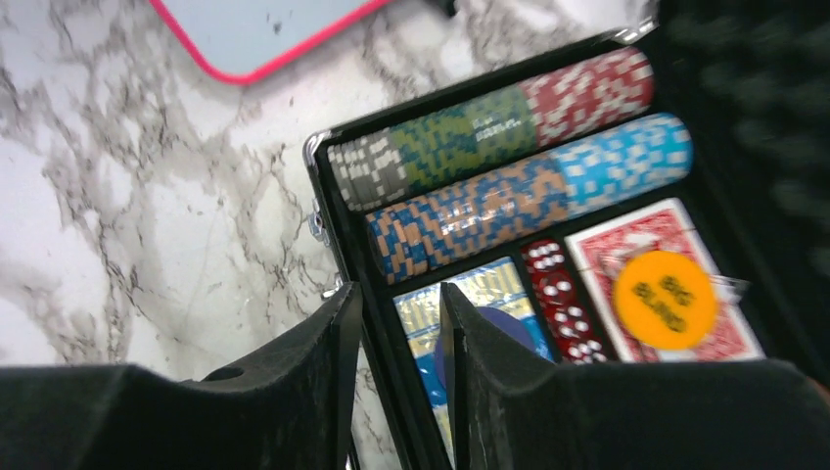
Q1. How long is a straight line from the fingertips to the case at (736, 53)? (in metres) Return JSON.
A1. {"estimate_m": 0.208}

